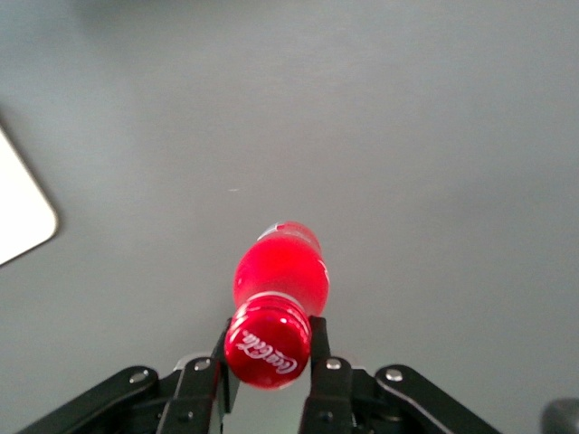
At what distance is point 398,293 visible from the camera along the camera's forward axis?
1.871 ft

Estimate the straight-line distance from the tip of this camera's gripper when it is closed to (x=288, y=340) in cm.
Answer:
4.0

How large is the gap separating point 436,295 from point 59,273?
61.3 cm

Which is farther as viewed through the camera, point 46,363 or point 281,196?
point 46,363

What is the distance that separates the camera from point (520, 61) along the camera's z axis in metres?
0.52

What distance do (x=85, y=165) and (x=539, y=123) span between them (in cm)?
70.1

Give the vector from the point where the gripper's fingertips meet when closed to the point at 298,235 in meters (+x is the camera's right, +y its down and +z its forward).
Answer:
(0.012, -0.043, 0.041)

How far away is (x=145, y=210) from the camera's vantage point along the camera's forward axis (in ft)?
1.78

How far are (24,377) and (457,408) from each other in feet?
2.40

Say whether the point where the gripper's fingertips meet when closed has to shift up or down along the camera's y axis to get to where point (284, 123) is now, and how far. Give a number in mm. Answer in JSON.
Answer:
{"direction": "up", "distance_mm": 195}

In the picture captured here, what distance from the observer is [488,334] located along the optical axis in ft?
1.92

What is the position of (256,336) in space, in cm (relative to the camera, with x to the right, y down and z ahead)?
(-1.3, 4.0, 11.7)

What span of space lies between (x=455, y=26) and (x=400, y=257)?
35.6 cm

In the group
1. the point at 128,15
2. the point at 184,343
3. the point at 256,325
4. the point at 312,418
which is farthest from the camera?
the point at 184,343

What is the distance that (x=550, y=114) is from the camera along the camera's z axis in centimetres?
53.1

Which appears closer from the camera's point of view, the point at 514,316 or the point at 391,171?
the point at 391,171

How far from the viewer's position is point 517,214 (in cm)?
55.4

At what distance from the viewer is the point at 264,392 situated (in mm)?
593

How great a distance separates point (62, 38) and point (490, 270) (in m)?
0.75

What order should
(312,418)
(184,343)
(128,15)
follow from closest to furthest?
(312,418) < (128,15) < (184,343)

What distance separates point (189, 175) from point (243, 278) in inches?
15.80

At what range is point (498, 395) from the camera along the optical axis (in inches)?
23.73

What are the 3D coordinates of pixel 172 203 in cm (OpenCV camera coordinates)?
(-18.8, -2.1, 54.1)

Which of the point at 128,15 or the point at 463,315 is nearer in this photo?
the point at 128,15

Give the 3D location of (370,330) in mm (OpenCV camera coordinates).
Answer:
(128, 189, 579)

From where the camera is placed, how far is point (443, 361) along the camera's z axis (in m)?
0.59

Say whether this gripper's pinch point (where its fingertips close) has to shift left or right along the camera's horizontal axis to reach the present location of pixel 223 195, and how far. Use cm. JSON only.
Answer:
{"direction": "left", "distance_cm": 10.0}
